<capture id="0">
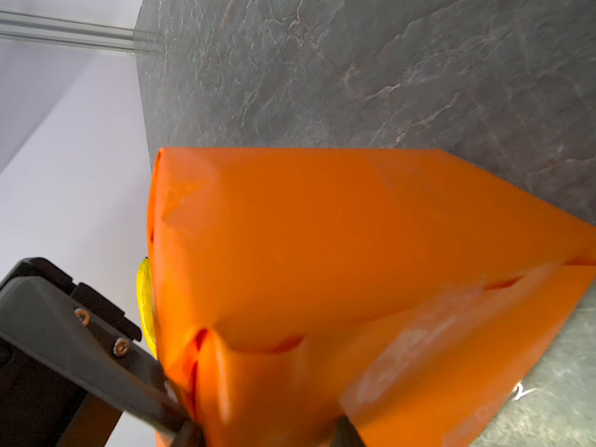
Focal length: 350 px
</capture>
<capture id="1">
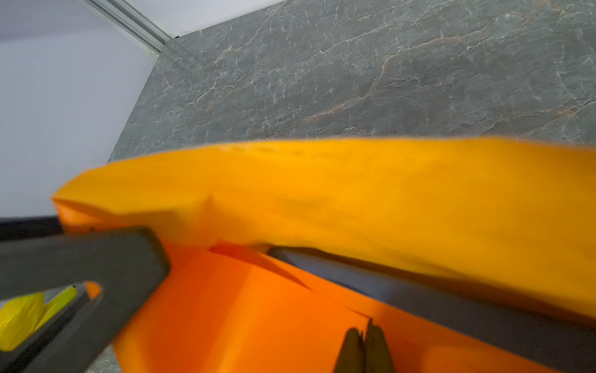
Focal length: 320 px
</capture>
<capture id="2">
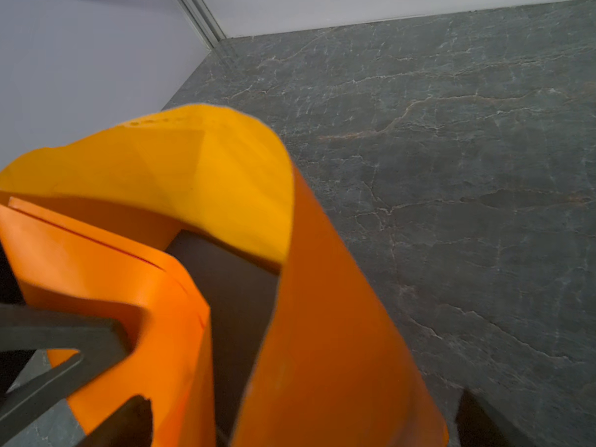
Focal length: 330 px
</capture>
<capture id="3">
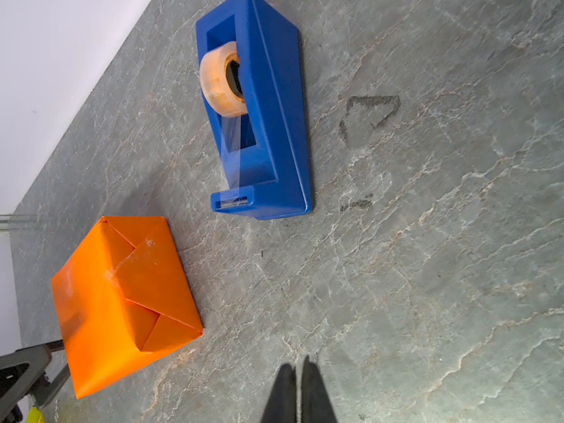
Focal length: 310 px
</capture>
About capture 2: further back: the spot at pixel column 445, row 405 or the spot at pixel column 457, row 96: the spot at pixel column 457, row 96
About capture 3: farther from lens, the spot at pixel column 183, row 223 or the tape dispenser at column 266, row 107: the spot at pixel column 183, row 223
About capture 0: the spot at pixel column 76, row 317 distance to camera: 0.115 metres
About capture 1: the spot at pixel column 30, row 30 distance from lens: 0.567 metres
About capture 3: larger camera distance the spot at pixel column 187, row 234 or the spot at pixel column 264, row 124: the spot at pixel column 187, row 234
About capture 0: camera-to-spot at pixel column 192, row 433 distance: 0.080 metres
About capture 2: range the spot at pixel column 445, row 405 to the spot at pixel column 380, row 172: 0.184 metres
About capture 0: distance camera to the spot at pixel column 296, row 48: 0.254 metres
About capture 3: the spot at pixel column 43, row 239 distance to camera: 0.638 metres
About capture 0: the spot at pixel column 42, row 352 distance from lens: 0.101 metres
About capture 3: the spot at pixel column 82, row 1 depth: 0.413 metres
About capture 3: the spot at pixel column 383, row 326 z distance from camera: 0.219 metres
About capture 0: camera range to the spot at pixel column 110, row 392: 0.090 metres
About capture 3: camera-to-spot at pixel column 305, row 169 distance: 0.245 metres
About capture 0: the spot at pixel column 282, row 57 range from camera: 0.269 metres
